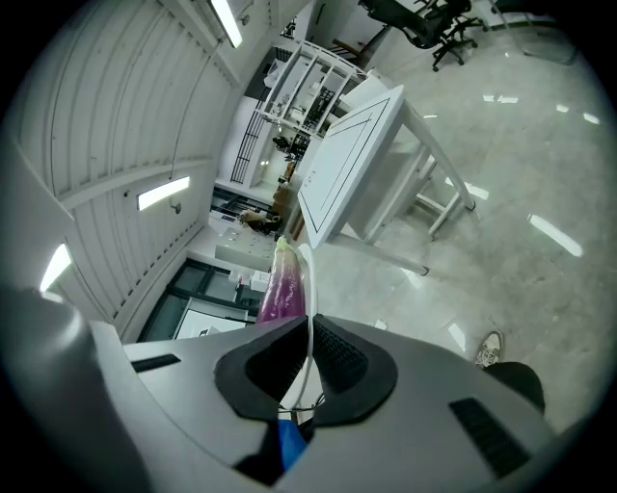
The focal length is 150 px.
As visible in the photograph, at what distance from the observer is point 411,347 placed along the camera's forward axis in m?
0.055

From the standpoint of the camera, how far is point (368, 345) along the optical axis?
2.49 inches

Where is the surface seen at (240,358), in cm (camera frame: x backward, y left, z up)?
(-5.1, 3.1, -5.0)

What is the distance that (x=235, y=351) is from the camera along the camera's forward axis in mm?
55

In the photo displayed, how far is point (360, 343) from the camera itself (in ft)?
0.218

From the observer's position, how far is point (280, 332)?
0.078 metres

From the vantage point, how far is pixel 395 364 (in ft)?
0.153

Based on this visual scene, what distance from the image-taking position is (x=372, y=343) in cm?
6.4

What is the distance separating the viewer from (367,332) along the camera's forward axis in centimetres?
7.6

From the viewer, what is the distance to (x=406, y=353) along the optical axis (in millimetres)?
51
